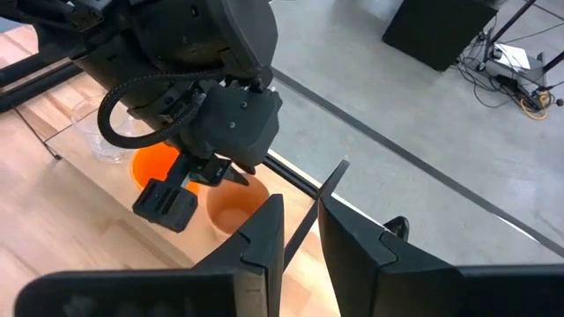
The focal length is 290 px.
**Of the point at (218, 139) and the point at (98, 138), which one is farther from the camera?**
The point at (98, 138) is further.

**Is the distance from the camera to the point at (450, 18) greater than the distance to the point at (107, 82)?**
yes

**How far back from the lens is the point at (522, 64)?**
About 2399 mm from the camera.

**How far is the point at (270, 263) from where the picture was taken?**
It's 60 mm away.

